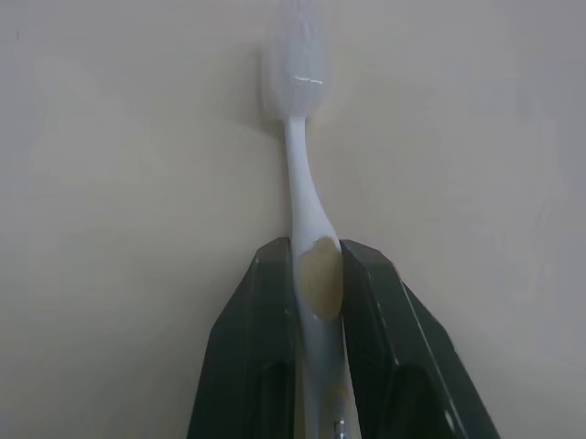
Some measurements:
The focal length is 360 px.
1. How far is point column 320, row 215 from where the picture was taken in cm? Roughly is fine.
10 cm
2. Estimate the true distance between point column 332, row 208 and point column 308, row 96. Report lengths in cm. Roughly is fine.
4 cm
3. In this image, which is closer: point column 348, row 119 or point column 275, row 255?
point column 275, row 255
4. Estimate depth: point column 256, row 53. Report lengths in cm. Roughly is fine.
12 cm
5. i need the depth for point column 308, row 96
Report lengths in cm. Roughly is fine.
11 cm
